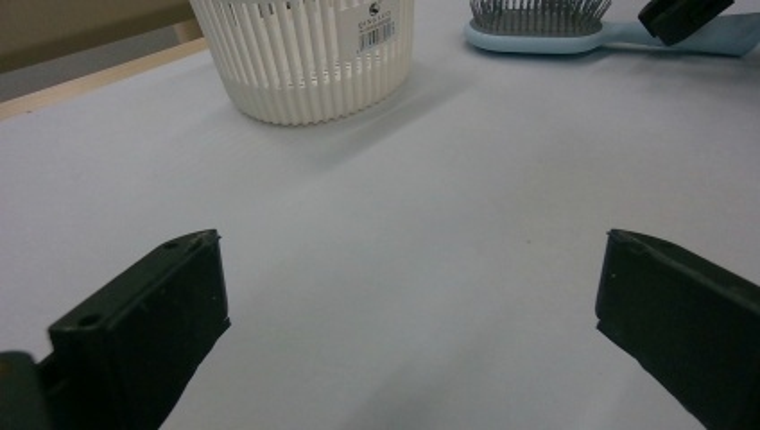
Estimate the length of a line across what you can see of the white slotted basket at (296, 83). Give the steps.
Actual size ≈ 13.5 cm
Opposite edges: (215, 62), (409, 62)
Size in the image = 409 − 215 = 194 px
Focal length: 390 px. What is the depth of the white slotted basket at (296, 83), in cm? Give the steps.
Distance from the camera = focal length × actual size / size in the image = 390 × 13.5 / 194 = 27.1 cm
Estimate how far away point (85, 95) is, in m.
0.330
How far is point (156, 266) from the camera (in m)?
0.072
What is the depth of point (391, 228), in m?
0.207
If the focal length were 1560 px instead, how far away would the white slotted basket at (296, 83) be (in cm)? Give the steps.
Distance from the camera = focal length × actual size / size in the image = 1560 × 13.5 / 194 = 108.6 cm
